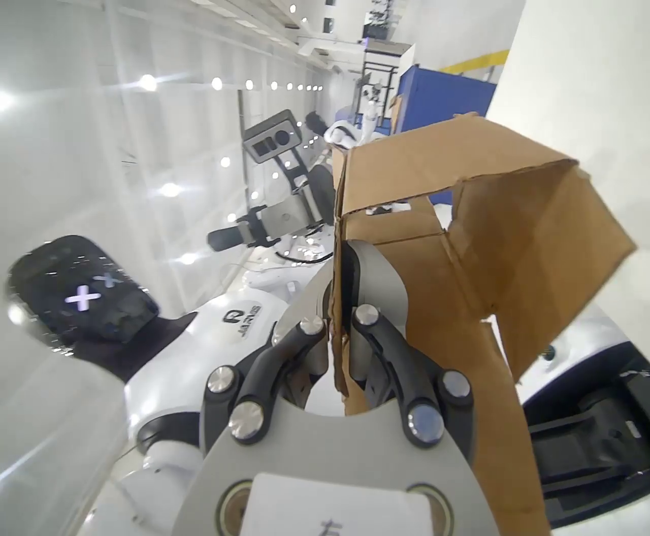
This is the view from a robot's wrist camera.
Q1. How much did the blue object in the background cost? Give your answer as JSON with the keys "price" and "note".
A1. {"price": null, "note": "The photo can't show what it cost."}

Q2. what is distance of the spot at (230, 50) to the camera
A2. That's 15.2 ft.

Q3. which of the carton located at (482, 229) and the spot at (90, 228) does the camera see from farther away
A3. The farther one is the spot at (90, 228).

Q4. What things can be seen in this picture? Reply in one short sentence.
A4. A grey and black gripper, an open brown box, white and black robot parts, a blue object and bright lights are in view.

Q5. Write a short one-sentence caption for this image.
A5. A robot gripper reaches toward the edge of an open container in a bright white room.

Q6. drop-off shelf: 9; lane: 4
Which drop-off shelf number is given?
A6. Shelf 9

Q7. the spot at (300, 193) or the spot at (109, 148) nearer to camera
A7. I'd say the spot at (300, 193).

